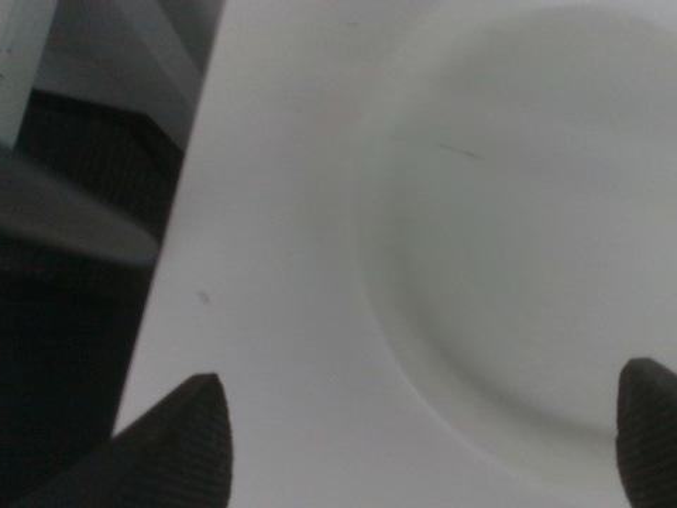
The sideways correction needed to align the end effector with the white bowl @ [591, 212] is 0.06 meters to the right.
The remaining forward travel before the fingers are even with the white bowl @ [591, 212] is 0.12 meters.
